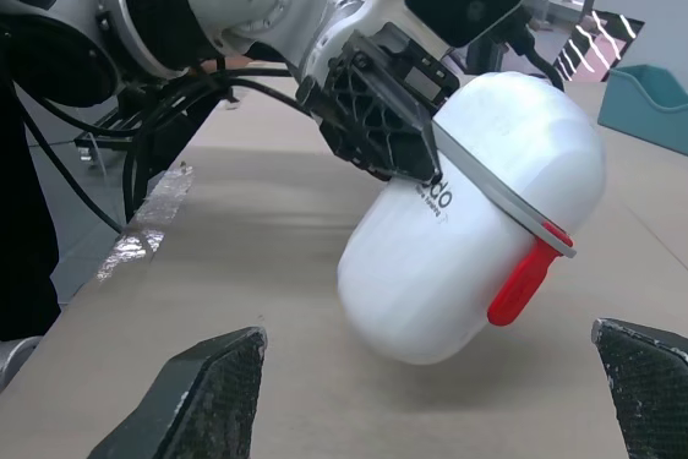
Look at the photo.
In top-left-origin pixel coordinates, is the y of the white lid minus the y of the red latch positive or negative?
Negative

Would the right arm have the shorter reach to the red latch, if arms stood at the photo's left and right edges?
Yes

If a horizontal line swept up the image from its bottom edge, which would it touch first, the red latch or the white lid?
The red latch

